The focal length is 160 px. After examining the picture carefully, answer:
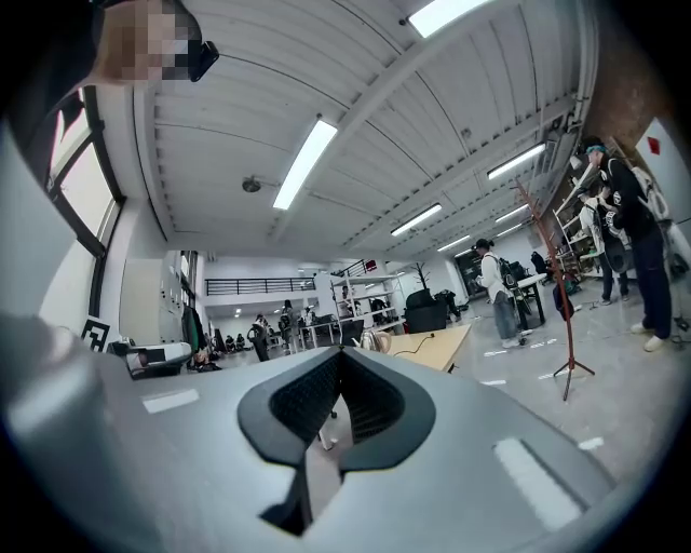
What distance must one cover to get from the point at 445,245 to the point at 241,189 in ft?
13.588

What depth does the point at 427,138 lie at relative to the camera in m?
1.167

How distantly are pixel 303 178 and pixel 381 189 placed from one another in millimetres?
1037

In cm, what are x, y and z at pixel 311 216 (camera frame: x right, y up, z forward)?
(-44.4, 72.4, 201.0)

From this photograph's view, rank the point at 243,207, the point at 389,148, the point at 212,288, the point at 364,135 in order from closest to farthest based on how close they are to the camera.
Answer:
the point at 364,135 < the point at 389,148 < the point at 243,207 < the point at 212,288

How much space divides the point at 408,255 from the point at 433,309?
3.209 metres

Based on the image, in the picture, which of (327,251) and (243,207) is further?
(327,251)

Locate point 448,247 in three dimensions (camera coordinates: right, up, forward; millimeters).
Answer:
(2514, 618, 3616)

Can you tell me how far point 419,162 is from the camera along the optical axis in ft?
4.757

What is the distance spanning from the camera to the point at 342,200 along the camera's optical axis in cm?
184.6

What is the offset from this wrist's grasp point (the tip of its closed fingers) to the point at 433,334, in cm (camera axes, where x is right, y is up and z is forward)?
(49.0, -28.7, 70.6)

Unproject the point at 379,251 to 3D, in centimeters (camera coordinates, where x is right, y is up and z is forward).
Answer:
(76.0, 50.0, 366.6)

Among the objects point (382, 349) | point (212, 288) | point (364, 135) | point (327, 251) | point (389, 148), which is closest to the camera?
point (382, 349)

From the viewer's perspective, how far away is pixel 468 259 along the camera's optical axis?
3686 millimetres

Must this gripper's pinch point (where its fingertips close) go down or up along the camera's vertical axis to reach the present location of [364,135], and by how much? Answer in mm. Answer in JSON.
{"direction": "up", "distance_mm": 1171}

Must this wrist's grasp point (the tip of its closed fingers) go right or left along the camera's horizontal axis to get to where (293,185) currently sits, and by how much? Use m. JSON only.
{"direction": "left", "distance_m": 0.401}

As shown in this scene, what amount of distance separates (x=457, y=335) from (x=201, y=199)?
2286 mm

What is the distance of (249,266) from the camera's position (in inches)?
174.82

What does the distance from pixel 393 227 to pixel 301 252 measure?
1626 mm

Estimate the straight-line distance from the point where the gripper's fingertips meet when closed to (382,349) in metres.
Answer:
0.665

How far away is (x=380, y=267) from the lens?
356.3 cm

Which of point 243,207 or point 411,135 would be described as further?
point 243,207

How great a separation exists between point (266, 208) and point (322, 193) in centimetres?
65.4

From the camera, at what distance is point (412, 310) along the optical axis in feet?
3.787

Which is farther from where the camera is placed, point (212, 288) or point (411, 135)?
point (212, 288)

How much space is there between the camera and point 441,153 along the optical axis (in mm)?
1344

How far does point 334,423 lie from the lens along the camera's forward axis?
3.149ft
